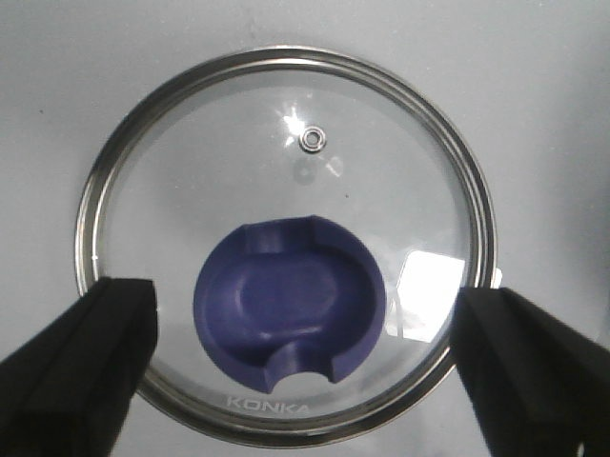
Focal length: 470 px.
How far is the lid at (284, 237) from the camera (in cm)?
20.5
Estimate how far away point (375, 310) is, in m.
0.152
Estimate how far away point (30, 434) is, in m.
0.067
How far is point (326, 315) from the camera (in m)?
0.159
